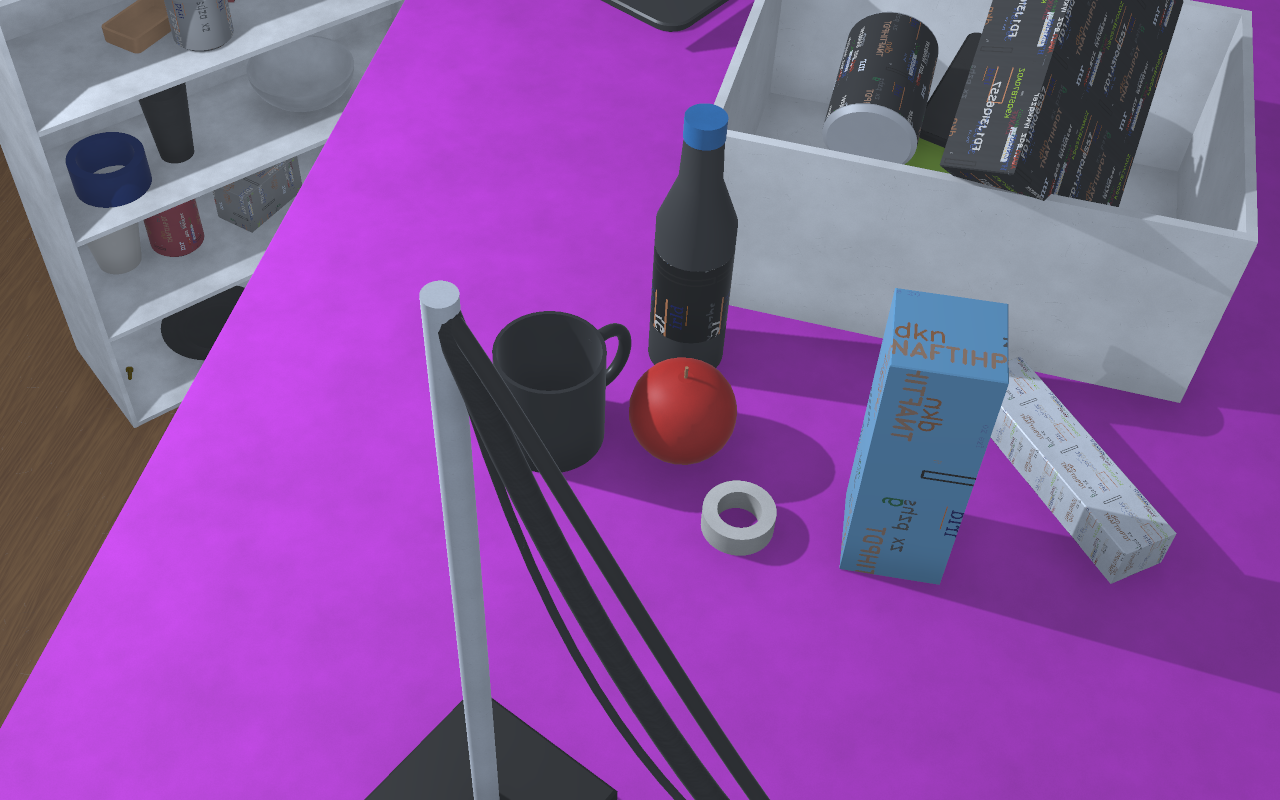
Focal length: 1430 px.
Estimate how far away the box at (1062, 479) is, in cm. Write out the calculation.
True size ≈ 5.7 cm
Edge pixels: (1041, 499), (1100, 447)
Apparent size = √((1100 - 1041)² + (499 - 447)²) = 79 px
Distance from the camera = focal length × true size / apparent size = 1430 × 5.7 / 79 = 103.2 cm
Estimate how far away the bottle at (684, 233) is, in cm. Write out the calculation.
True size ≈ 5.8 cm
Edge pixels: (655, 232), (736, 237)
Apparent size = √((736 - 655)² + (237 - 232)²) = 81 px
Distance from the camera = focal length × true size / apparent size = 1430 × 5.8 / 81 = 102.4 cm
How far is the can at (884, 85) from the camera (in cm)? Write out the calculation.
True size ≈ 7.2 cm
Edge pixels: (838, 75), (928, 96)
Apparent size = √((928 - 838)² + (96 - 75)²) = 92 px
Distance from the camera = focal length × true size / apparent size = 1430 × 7.2 / 92 = 111.9 cm
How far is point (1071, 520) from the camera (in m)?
1.026
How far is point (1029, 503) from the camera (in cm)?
105.1
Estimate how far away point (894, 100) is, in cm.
108.0
